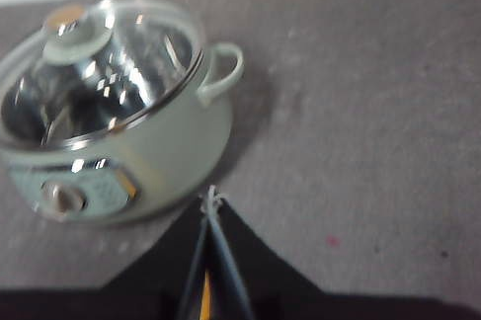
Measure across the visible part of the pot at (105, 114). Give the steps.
Actual size ≈ 23.2 cm
Edges: (23, 194), (200, 28)
Size in pixels = √((200 − 23)² + (194 − 28)²) = 243 px
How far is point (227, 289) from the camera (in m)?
0.096
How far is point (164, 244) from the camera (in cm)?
9.8
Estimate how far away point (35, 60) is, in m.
0.491
